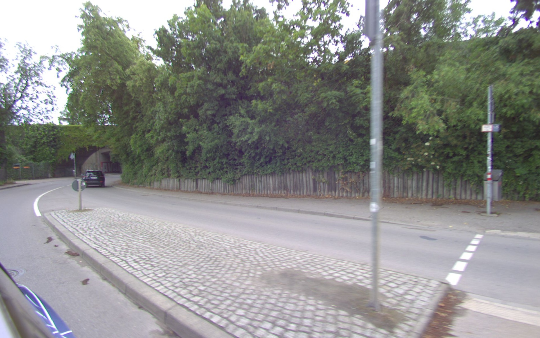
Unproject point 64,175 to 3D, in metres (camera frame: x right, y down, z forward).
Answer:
(-33.53, 1.11, 46.67)

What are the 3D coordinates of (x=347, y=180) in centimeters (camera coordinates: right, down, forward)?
(346, 51, 1188)

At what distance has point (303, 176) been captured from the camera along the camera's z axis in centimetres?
1283

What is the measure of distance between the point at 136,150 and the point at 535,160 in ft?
78.0

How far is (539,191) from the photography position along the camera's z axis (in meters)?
8.95

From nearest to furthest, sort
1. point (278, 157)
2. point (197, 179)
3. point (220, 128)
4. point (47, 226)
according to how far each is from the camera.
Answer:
point (47, 226), point (278, 157), point (220, 128), point (197, 179)

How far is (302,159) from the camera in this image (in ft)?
41.6

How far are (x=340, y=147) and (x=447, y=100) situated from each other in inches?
153

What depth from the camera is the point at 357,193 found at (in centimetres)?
1170

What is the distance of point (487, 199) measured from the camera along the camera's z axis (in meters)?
9.63

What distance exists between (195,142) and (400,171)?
10.1 m

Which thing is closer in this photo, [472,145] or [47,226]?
[47,226]

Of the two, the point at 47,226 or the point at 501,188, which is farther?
the point at 501,188

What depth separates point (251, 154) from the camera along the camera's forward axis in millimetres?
14070

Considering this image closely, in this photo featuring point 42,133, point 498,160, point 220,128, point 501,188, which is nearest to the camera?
point 501,188

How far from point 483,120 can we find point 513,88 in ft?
3.55

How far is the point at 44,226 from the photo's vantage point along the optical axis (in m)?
7.39

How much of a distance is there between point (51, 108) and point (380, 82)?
35.6 meters

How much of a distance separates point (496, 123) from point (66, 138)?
5184 centimetres

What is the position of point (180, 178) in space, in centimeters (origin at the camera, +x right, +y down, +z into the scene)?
(-556, 69, 1831)

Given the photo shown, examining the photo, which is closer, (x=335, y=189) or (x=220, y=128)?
(x=335, y=189)

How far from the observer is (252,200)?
1259 cm

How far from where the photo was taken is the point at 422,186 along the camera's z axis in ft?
35.0
